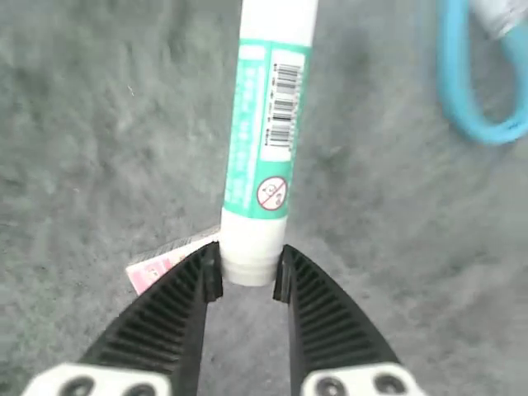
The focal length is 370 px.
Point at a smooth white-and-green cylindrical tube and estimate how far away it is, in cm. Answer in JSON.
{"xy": [269, 140], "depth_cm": 11.2}
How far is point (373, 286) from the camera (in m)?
0.203
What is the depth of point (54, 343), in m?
0.199
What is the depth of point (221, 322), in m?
0.202
